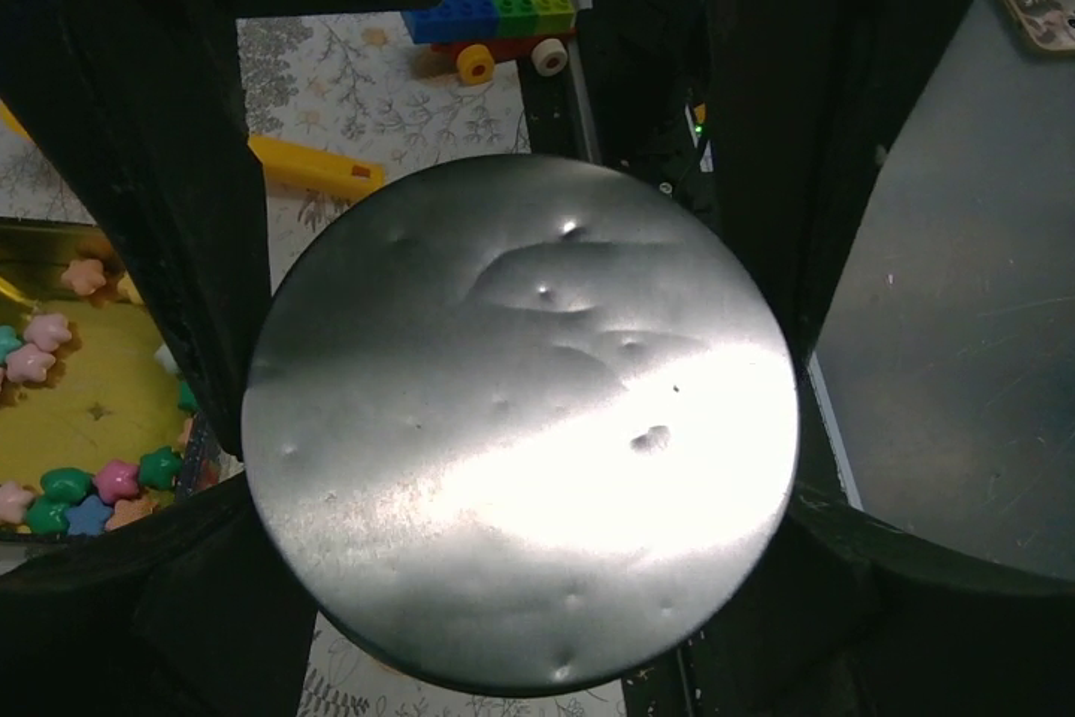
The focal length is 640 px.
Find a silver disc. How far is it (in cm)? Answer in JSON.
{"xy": [521, 402], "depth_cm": 9.2}
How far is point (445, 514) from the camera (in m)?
0.09
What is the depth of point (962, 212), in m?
0.49
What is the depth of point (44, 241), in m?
0.37
